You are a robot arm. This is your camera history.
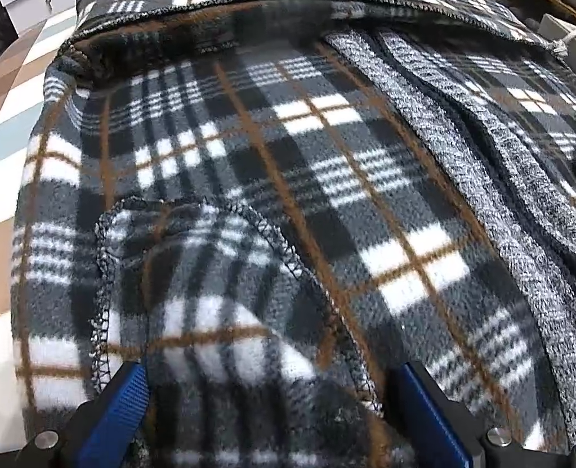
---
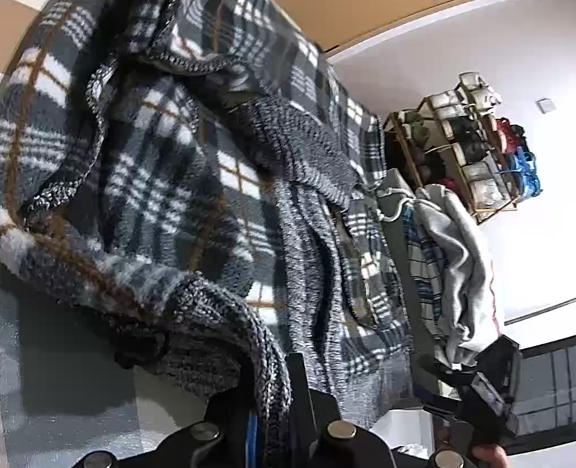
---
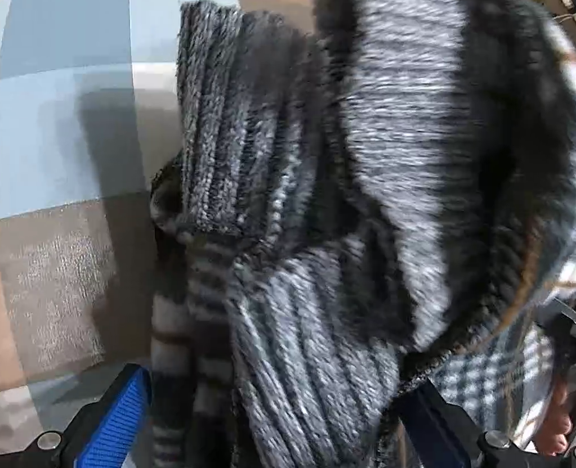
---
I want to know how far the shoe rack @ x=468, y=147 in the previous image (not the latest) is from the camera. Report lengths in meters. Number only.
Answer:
1.309
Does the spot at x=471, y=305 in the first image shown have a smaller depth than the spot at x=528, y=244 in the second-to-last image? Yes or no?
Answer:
Yes
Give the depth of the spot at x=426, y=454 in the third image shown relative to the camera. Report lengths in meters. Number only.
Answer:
0.074
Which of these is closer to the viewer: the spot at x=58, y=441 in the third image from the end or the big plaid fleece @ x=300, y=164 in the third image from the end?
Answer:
spot at x=58, y=441 in the third image from the end
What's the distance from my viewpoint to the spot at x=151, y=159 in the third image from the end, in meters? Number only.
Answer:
0.168
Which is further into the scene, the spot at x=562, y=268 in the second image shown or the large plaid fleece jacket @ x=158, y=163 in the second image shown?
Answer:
spot at x=562, y=268 in the second image shown
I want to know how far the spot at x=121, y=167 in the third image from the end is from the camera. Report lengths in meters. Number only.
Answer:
0.166
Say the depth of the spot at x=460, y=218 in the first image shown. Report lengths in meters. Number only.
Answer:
0.143
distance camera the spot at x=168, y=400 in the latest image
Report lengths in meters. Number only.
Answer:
0.099
